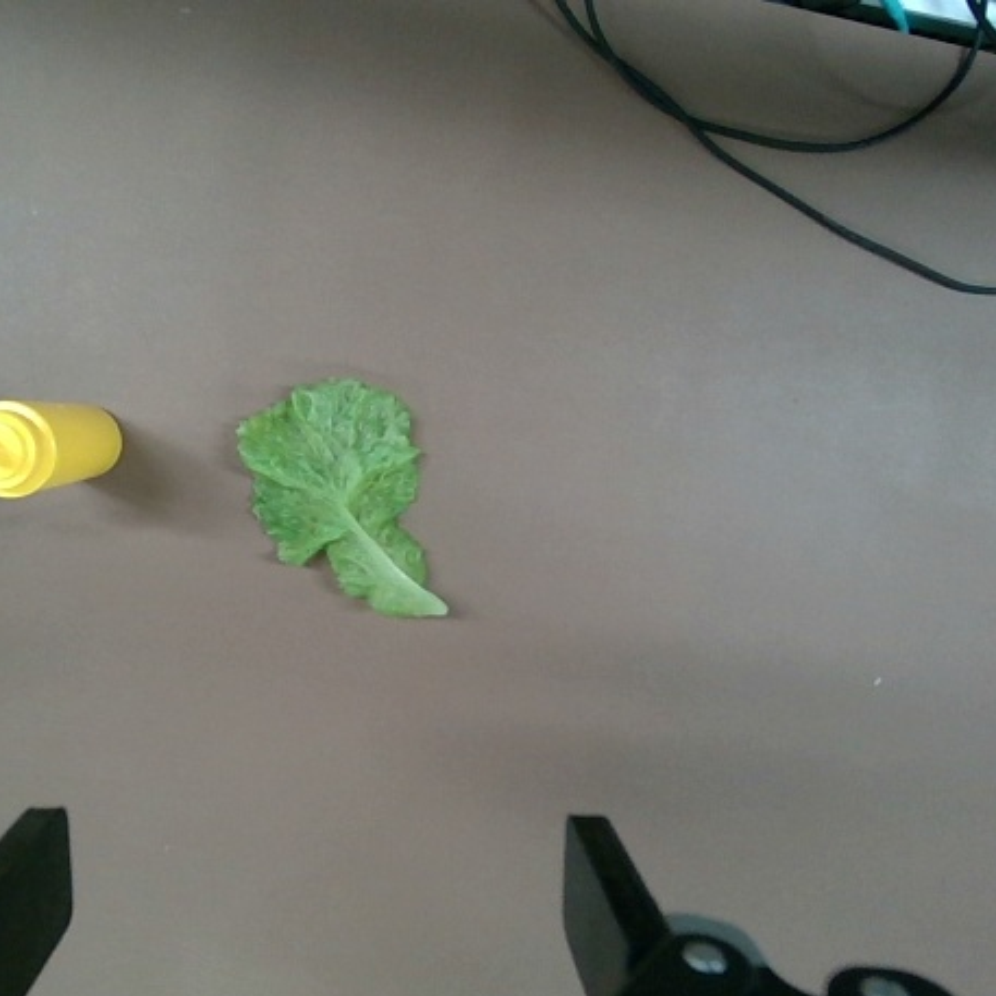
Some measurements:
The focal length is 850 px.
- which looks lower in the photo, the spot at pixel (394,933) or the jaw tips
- The spot at pixel (394,933).
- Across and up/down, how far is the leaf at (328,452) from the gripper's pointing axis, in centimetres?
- 1.9 centimetres left; 6.3 centimetres up.
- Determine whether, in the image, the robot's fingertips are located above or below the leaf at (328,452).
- Below.
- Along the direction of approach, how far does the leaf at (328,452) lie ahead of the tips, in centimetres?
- 38.6 centimetres.
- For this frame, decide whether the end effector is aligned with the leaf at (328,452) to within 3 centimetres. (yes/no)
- No.
